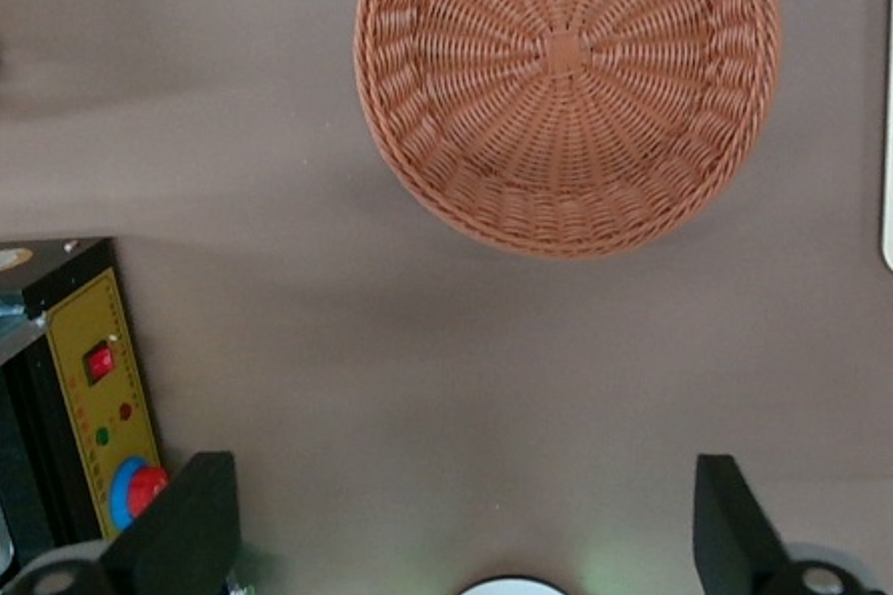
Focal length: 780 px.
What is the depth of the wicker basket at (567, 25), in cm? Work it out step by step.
Physical size ≈ 28.7 cm
Edge pixels: (357, 43), (777, 43)
Apparent size = 777 - 357 = 420 px
Depth = focal length · physical size / apparent size = 780 · 28.7 / 420 = 53.3 cm
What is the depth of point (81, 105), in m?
0.607
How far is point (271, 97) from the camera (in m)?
0.602
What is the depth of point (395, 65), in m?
0.560
